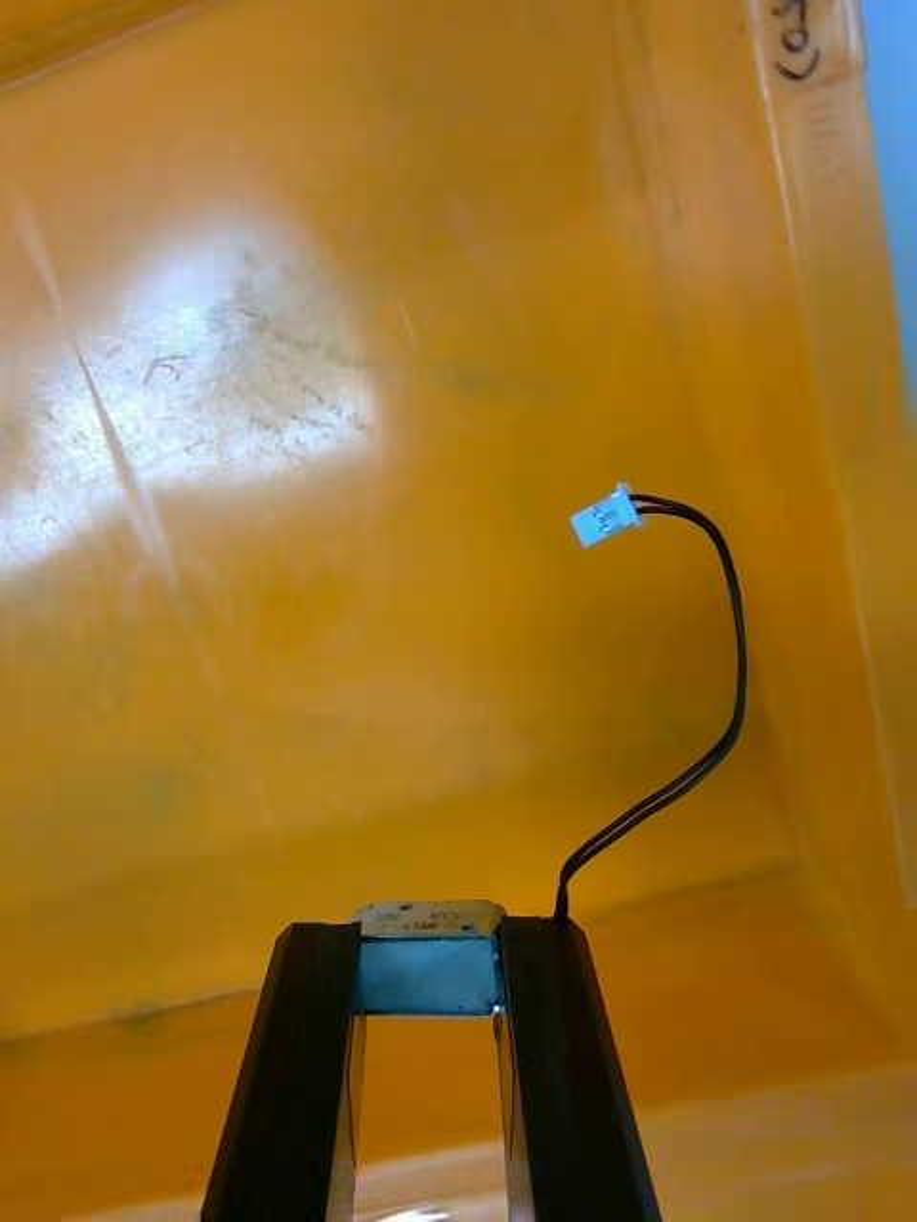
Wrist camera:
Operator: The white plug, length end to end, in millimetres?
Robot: 18
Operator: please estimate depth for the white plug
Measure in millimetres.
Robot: 202
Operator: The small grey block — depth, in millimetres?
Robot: 99
